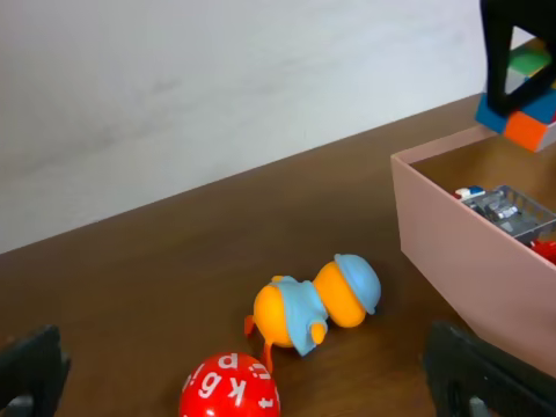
For the fingertips to be even with the red ball, the arm must advance 7.5 centimeters.
The TCP, moving up or down in the tool frame to center on the red ball, needs to go 11.3 centimeters down.
The side offset from the fingertips to the red ball works out to 1.0 centimeters left.
